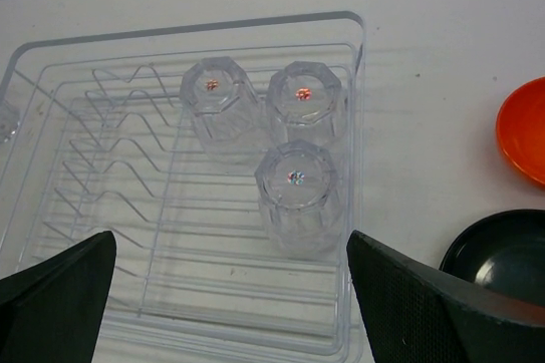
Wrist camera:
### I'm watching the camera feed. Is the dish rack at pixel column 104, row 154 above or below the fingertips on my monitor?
Above

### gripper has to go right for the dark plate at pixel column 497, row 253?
Yes

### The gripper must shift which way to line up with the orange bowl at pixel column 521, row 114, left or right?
Right

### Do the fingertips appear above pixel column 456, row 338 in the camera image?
Yes

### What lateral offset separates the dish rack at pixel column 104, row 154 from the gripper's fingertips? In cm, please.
16.4 centimetres left

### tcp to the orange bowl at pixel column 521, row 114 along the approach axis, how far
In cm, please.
19.3 centimetres

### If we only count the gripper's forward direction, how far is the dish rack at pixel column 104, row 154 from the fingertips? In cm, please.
27.5 centimetres

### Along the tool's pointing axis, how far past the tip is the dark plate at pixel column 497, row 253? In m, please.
0.087 metres

